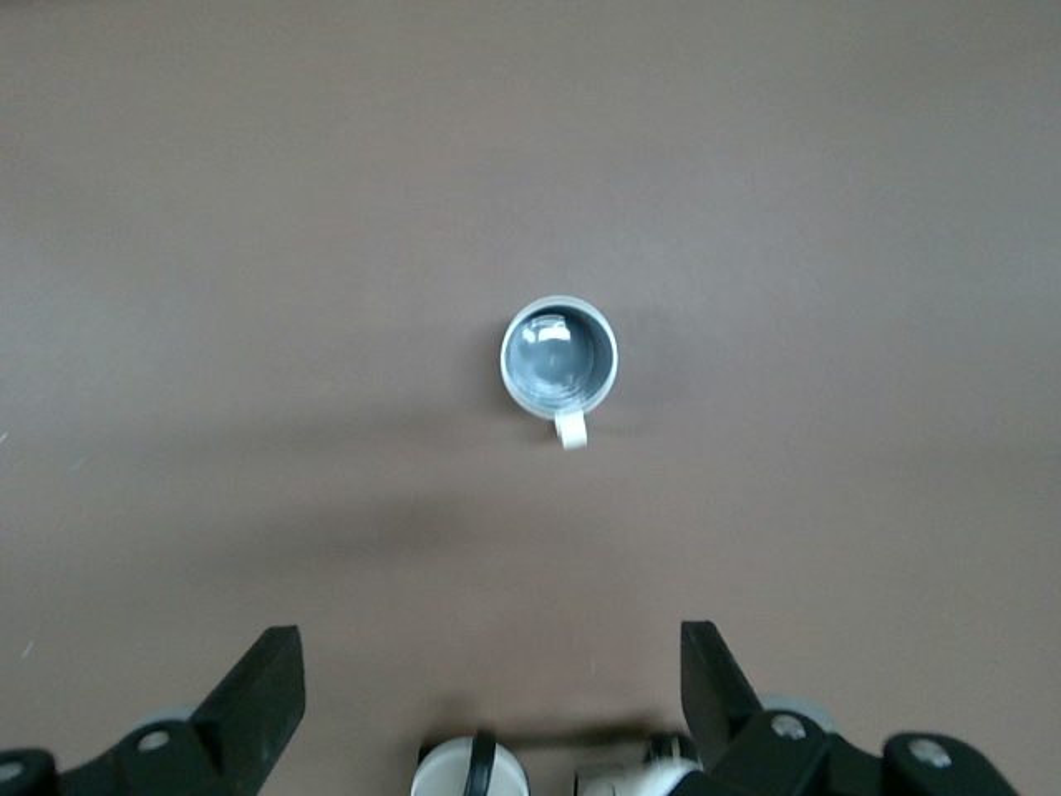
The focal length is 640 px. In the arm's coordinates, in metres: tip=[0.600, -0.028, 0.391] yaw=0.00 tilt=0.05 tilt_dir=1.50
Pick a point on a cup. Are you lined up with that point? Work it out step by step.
Cup: pixel (557, 349)
Spot straight below the gripper: (516, 441)
Error right in the image ≈ 0.035 m
Error up in the image ≈ 0.076 m
Image right, in the arm's axes = (cos(yaw), sin(yaw)) = (cos(0.00), sin(0.00)) = (1.000, 0.000)
Image up, in the arm's axes = (-sin(yaw), cos(yaw)) = (0.000, 1.000)
Move = error right * image right + error up * image up = 0.035 * (1.000, 0.000) + 0.076 * (0.000, 1.000) = (0.035, 0.076) m
Target = tip + move = (0.600, -0.028) + (0.035, 0.076) = (0.635, 0.048) m
Distance to move = sqrt(0.035^2 + 0.076^2) = 0.084 m
Lined up (within 0.02 m)? 0.084 >= 0.02, so no
